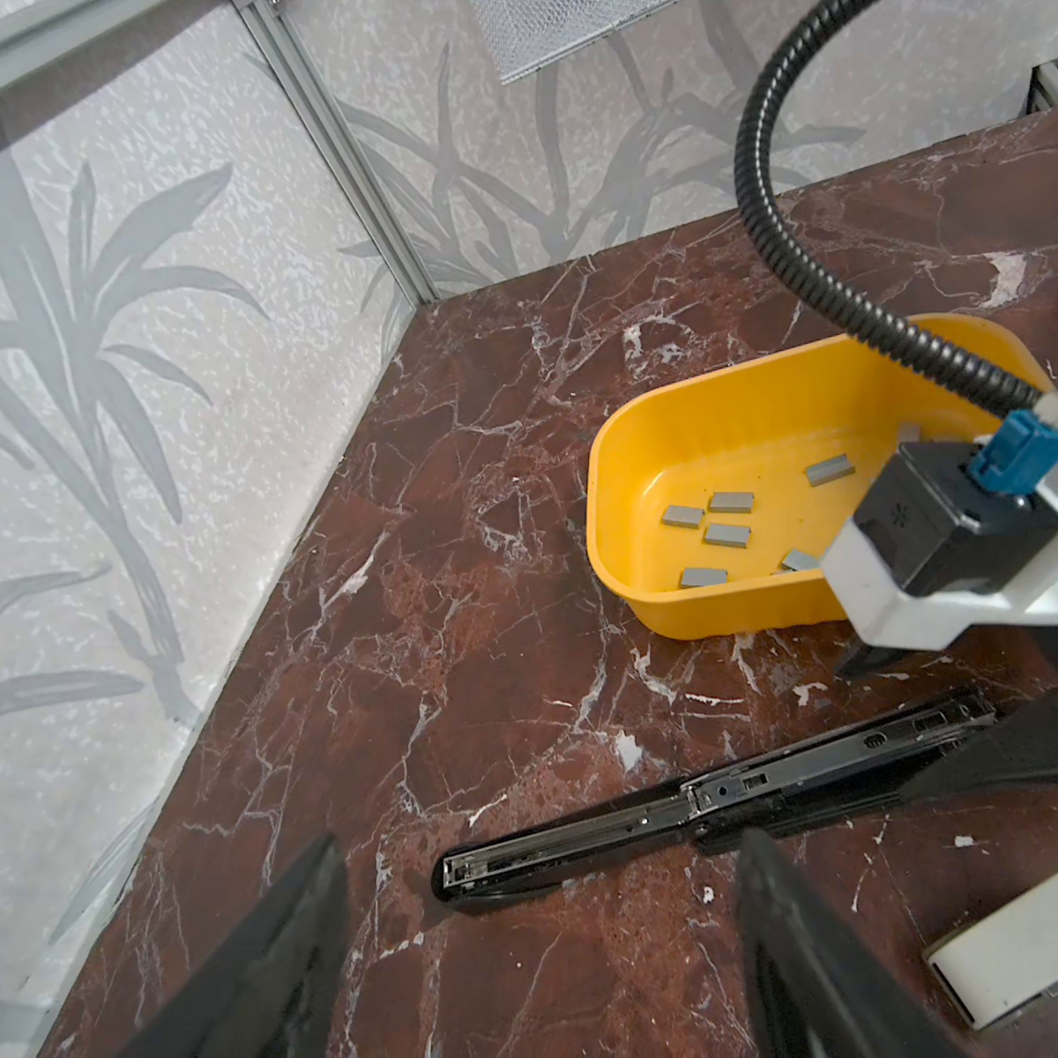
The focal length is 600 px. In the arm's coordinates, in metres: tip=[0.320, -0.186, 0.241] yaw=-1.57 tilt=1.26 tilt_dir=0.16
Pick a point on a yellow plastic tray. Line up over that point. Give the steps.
Yellow plastic tray: pixel (728, 431)
Going straight down, the gripper lands at: (775, 1027)
Gap right in the image ~ 0.056 m (as if seen from straight overhead; perspective puts the point's pixel left of the landing spot)
Gap up in the image ~ 0.306 m
Image right, in the arm's axes = (cos(yaw), sin(yaw)) = (cos(-1.57), sin(-1.57)) = (0.001, -1.000)
Image up, in the arm's axes = (-sin(yaw), cos(yaw)) = (1.000, 0.001)
Move = gap right * image right + gap up * image up = 0.056 * (0.001, -1.000) + 0.306 * (1.000, 0.001) = (0.306, -0.056) m
Goal = tip + move = (0.320, -0.186) + (0.306, -0.056) = (0.626, -0.242) m
Distance to move = sqrt(0.306**2 + (-0.056)**2) = 0.311 m
Lined up to begin with (within 0.02 m)? 0.311 >= 0.02, so no
